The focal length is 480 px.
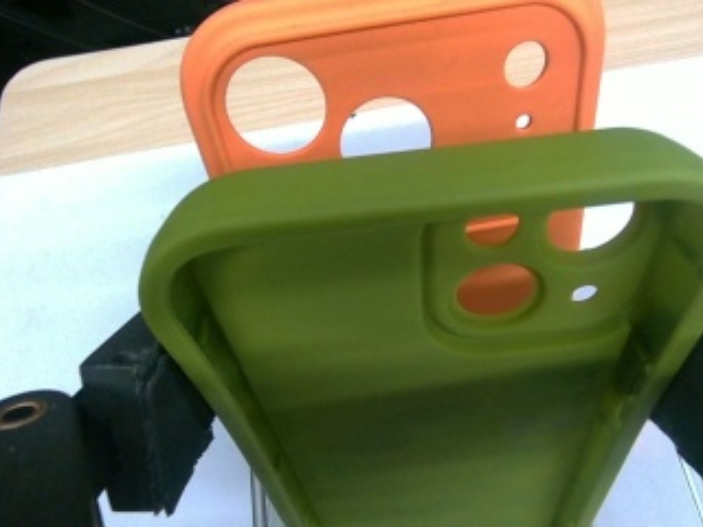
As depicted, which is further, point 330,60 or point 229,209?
point 330,60

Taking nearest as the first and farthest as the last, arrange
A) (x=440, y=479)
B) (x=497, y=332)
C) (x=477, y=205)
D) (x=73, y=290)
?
(x=477, y=205) < (x=497, y=332) < (x=440, y=479) < (x=73, y=290)

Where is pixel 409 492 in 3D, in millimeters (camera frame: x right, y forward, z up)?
(13, 105, -51)

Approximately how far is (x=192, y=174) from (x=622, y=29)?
258 millimetres

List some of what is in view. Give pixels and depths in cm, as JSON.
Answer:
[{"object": "orange phone case", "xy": [403, 66], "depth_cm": 8.8}, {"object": "green phone case", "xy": [414, 363], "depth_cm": 7.8}]

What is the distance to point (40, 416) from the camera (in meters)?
0.063

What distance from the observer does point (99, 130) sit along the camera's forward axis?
0.283 metres

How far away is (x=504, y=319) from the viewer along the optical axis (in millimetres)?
76

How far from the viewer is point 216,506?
0.598 feet

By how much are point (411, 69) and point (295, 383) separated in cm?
6.0

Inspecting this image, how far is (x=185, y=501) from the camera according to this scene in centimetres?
18.4

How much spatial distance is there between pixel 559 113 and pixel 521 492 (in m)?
0.084

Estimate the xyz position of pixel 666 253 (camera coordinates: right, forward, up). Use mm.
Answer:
(46, 65, 1)

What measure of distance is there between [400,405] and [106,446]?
0.046m

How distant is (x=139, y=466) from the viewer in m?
0.070

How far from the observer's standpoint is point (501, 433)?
9.0 centimetres

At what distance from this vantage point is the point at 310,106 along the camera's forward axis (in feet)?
0.899
